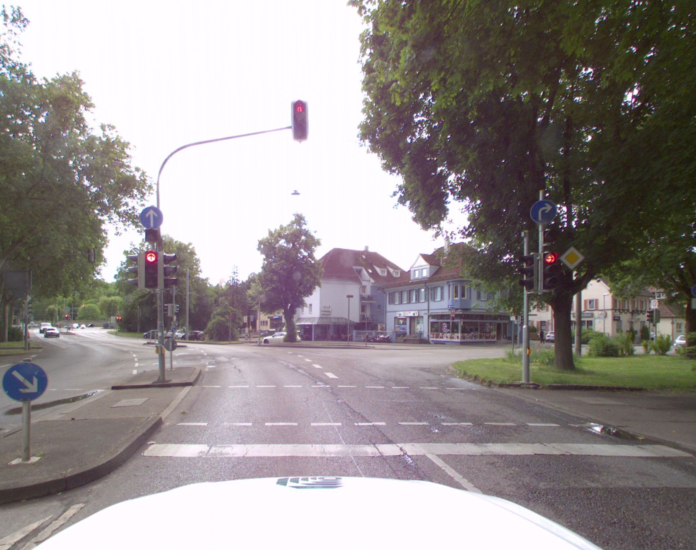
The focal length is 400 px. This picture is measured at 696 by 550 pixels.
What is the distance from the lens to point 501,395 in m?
9.61

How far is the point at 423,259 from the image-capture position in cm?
5063

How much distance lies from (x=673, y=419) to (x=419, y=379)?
612 cm

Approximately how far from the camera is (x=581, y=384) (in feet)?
36.1

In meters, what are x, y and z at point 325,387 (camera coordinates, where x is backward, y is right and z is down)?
(-9.79, -0.59, 2.78)

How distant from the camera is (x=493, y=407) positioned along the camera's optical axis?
7.93m

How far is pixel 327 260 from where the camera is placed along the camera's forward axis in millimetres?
61050

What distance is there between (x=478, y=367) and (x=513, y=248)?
15.0 ft

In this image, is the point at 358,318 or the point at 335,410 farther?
the point at 358,318

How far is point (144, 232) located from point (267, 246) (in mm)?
27291

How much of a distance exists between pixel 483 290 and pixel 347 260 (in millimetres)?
45247

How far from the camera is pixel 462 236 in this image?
17.6m

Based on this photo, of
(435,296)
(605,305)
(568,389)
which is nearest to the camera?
(568,389)

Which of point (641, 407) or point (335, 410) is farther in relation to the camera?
point (641, 407)

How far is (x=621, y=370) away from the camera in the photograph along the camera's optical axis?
16.9 m

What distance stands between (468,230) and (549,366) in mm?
5988

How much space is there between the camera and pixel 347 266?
61866 mm

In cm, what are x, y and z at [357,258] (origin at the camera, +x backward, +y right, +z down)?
(-6484, 110, -238)

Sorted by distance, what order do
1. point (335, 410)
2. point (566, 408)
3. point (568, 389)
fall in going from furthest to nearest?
1. point (568, 389)
2. point (566, 408)
3. point (335, 410)

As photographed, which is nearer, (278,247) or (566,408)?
(566,408)

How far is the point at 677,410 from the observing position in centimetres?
818

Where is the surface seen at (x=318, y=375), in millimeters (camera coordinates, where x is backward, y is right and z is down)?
(-12410, -979, 3147)

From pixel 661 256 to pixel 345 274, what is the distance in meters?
40.1
